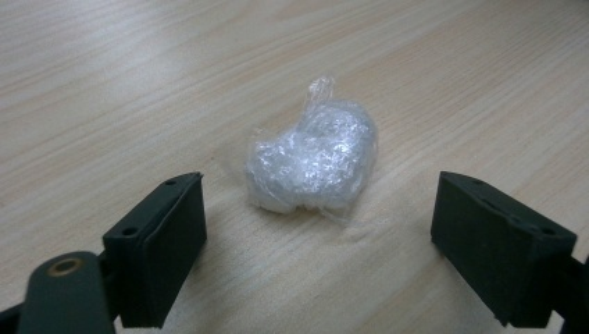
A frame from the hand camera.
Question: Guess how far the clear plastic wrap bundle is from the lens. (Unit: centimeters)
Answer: 9.6

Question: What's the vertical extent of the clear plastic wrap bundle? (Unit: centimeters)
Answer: 2.2

